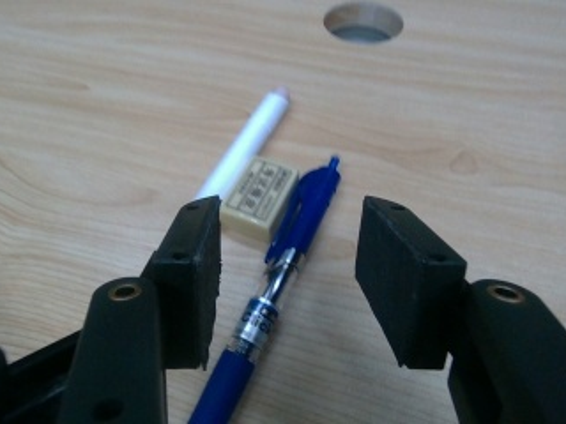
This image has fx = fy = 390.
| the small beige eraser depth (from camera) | 154 mm |
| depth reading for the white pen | 173 mm |
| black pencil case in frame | No |
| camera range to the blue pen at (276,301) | 135 mm |
